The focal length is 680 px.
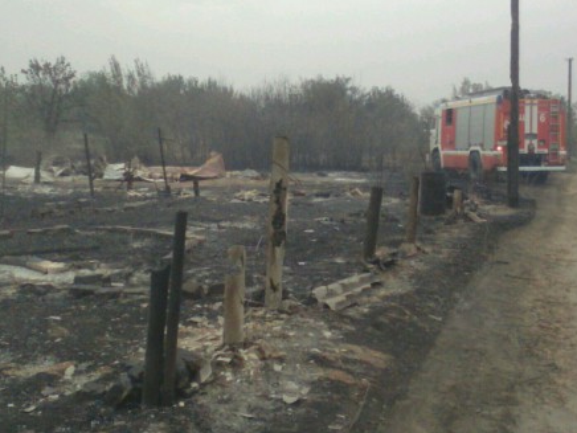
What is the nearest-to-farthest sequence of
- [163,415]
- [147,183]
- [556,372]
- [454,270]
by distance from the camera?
[163,415], [556,372], [454,270], [147,183]

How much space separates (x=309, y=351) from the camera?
19.5ft

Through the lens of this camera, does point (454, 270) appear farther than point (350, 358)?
Yes

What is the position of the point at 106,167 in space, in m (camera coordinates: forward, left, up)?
(28.58, 7.70, 2.07)

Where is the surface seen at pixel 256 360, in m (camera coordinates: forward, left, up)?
(5.59, 0.27, -1.18)

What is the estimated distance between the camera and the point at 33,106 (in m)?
35.0

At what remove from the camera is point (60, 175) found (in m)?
26.8

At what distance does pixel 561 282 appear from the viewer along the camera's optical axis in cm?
953

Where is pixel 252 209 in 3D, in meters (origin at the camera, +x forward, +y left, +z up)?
(16.67, 0.89, 0.16)

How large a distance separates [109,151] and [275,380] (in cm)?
3084

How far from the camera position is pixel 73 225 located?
1322cm

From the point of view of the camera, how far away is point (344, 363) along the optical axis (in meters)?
5.81

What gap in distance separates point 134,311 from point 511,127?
47.5 feet

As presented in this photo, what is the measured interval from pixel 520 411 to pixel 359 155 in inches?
1169

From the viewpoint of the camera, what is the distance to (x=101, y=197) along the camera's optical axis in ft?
63.4

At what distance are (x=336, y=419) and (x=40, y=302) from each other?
13.5ft

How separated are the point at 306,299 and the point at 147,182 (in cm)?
1815

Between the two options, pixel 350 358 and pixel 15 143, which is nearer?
pixel 350 358

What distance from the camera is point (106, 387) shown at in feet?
15.8

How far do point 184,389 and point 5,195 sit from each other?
16.0 metres

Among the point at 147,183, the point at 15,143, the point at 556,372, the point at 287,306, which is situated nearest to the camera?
the point at 556,372

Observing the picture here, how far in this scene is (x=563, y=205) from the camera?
19.2 meters
